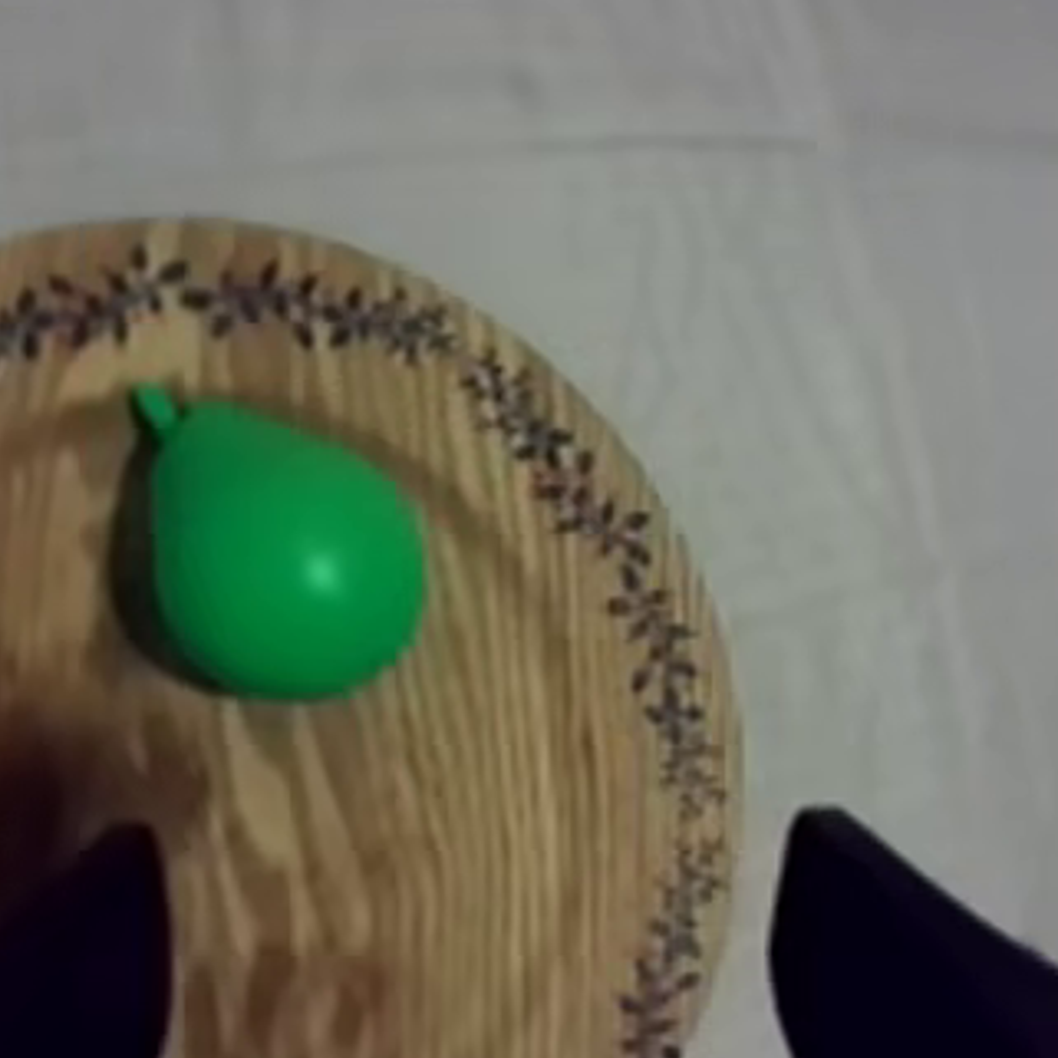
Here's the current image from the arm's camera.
If you swept your gaze across the photo from one side edge to the other, which edge, left or right, should you start from to reach the pear as late as possible?
Right.
If the image centre were the origin and the x-axis pointed left, would the pear's x value be negative or positive?
Positive.
